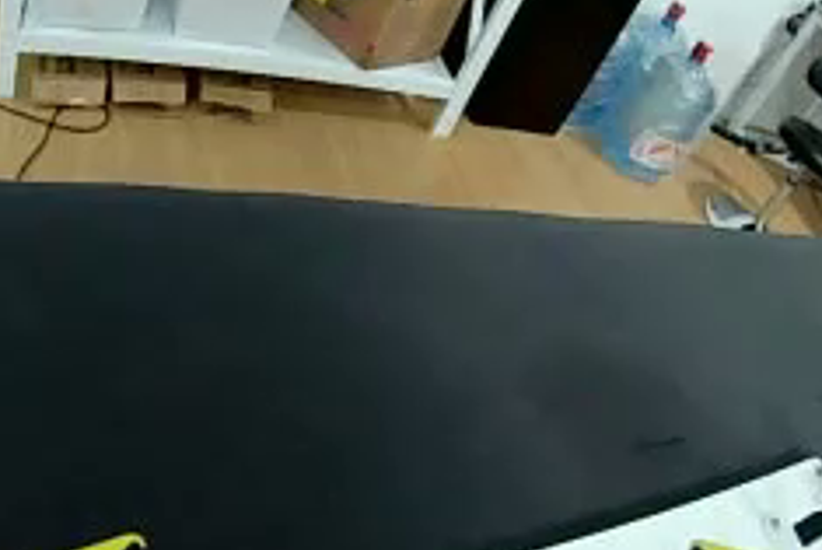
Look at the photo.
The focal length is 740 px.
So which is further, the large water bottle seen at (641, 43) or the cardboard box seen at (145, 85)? the large water bottle
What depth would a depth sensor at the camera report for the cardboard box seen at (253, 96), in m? roughly 1.561 meters
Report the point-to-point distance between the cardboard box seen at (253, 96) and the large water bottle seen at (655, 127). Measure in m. roughly 1.151 meters
